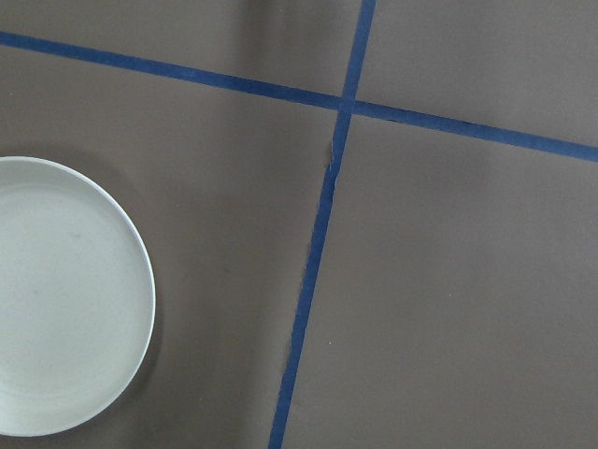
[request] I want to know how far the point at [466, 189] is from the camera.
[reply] Approx. 0.318 m
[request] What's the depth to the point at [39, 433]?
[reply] Approx. 0.318 m
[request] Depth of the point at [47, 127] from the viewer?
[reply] Approx. 0.335 m
